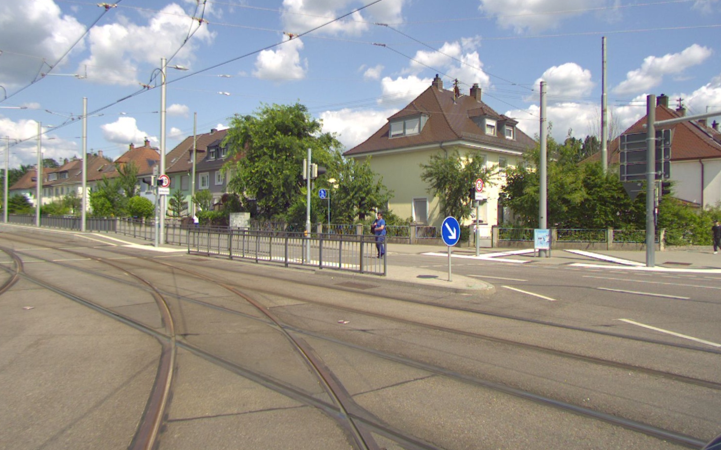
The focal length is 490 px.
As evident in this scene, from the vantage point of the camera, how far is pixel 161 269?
12.6 meters

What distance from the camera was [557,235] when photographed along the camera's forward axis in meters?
28.0

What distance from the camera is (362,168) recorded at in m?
32.1

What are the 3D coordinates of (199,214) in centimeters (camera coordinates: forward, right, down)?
(4141, -1403, -84)

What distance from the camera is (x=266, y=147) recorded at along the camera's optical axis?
35395 millimetres

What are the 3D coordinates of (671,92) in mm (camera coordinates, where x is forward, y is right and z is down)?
(42524, 25545, -10596)

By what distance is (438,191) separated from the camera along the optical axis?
91.8 ft

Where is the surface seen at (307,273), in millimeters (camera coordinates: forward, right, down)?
(12241, -1361, 1169)

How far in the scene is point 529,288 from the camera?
10042 millimetres

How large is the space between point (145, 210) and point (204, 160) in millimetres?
7937

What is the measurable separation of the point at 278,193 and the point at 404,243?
10971mm

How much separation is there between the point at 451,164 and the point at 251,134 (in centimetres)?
1602

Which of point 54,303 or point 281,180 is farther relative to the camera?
point 281,180

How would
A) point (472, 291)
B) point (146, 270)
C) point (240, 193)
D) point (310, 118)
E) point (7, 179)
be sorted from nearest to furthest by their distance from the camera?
point (472, 291) < point (146, 270) < point (240, 193) < point (310, 118) < point (7, 179)

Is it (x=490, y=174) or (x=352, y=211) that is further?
(x=352, y=211)

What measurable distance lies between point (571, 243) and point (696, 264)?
8.27 m

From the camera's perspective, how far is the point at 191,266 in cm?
1359

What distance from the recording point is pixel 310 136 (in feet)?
126

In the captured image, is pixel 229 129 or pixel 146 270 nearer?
pixel 146 270

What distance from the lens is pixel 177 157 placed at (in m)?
56.6

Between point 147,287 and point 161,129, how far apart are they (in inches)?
607

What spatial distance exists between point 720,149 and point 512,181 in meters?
18.9

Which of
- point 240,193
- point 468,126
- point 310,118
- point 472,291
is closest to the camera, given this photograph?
point 472,291
